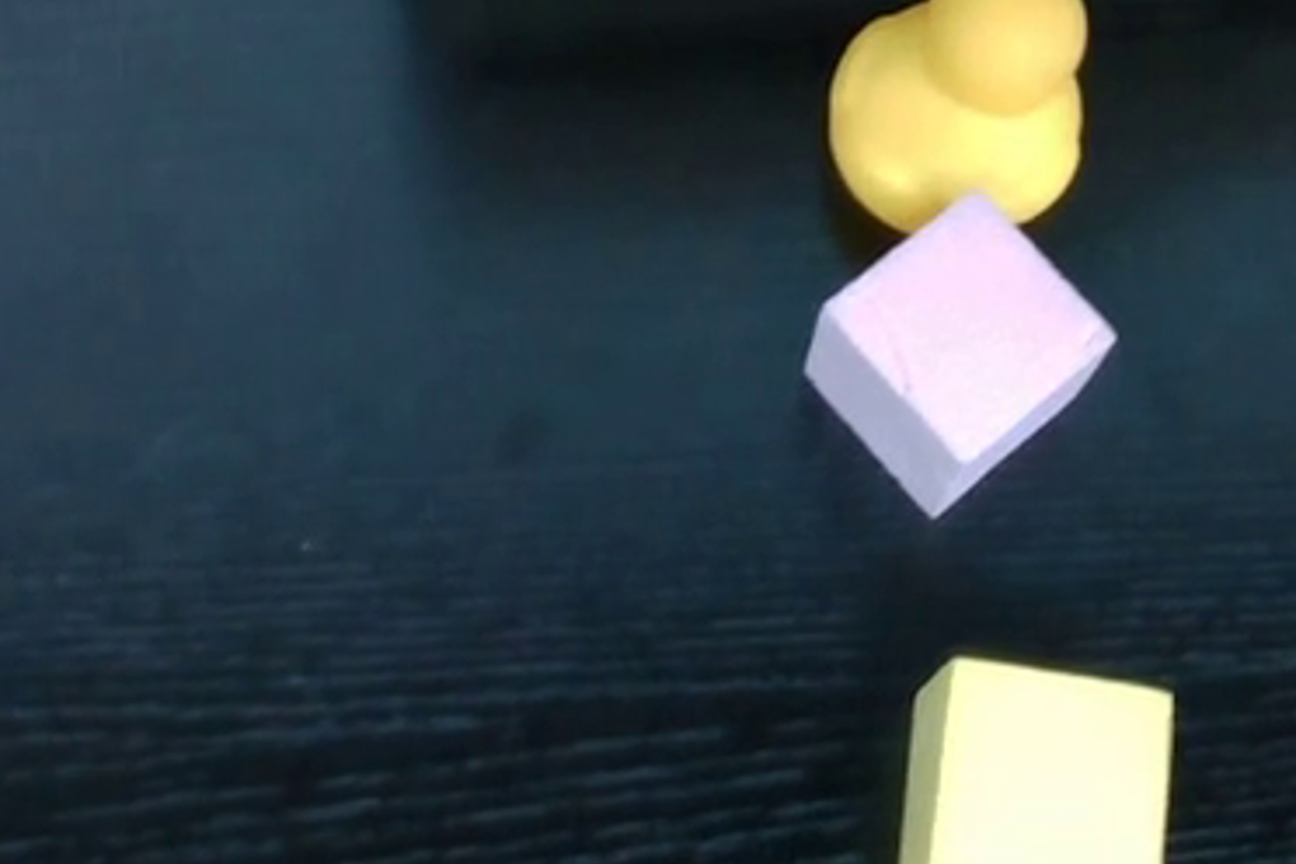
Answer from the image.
> Any idea how wide the pink cube @ 959,346 is?
A: 5 cm B: 10 cm C: 19 cm D: 37 cm
A
> Give the depth of the pink cube @ 959,346 relative to the camera.
A: 61 cm B: 104 cm C: 178 cm D: 36 cm
D
